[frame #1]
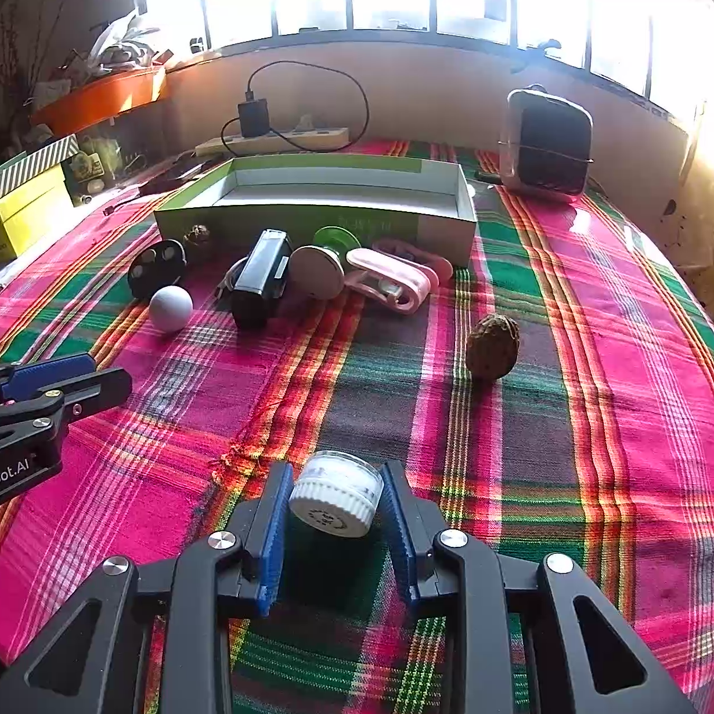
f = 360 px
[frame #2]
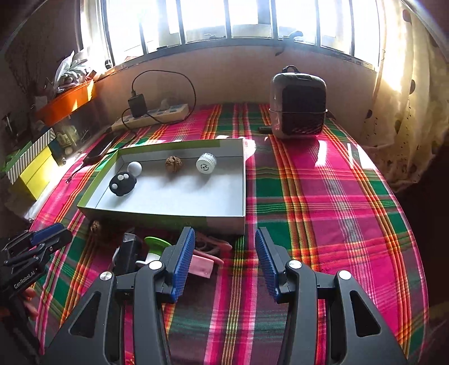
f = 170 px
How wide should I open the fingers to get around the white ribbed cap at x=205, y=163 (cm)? 2.7 cm
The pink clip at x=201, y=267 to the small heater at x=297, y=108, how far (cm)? 28.9 cm
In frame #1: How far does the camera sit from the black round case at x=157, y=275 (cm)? 21.4 cm
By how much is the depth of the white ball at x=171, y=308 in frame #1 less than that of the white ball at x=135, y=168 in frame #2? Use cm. 8.4 cm
